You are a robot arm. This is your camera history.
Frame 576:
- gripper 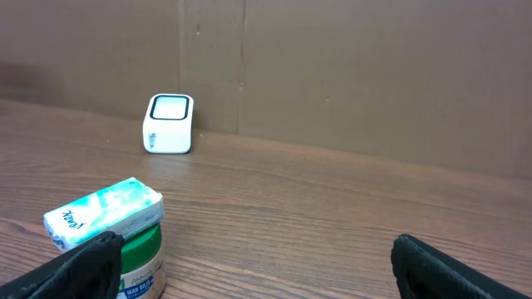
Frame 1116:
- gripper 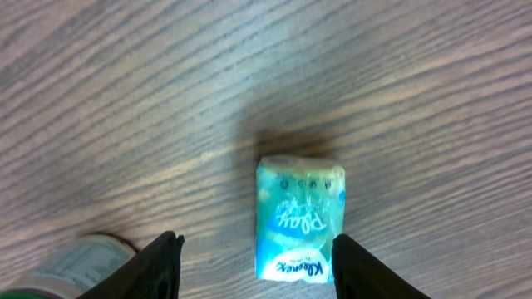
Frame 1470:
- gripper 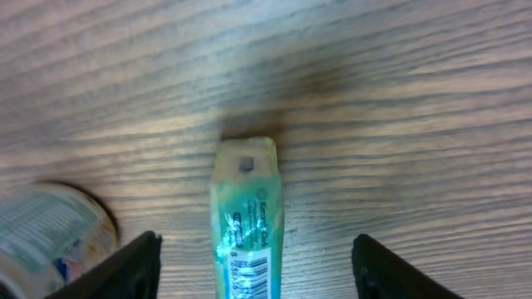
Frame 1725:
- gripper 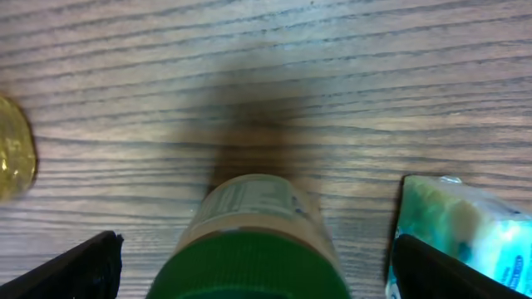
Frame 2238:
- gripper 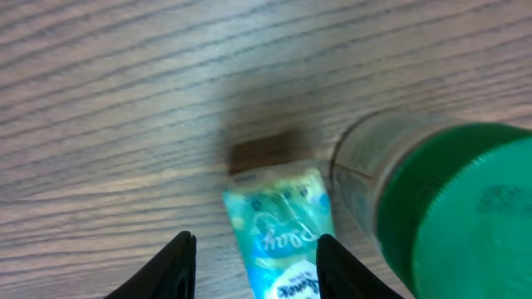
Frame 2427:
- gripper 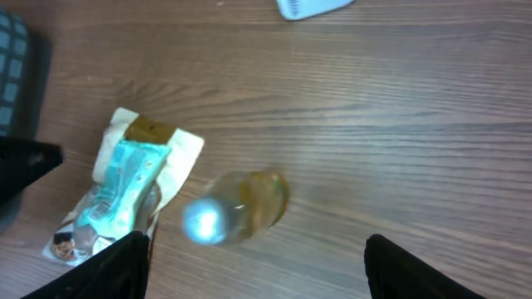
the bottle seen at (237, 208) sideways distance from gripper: left 0.019 m
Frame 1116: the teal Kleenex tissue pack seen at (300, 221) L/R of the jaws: right
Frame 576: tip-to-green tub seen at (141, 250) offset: left 0.102 m, down 0.098 m, forward 0.094 m
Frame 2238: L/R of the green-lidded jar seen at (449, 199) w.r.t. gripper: right
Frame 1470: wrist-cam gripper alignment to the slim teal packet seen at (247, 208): left 0.005 m, up 0.016 m
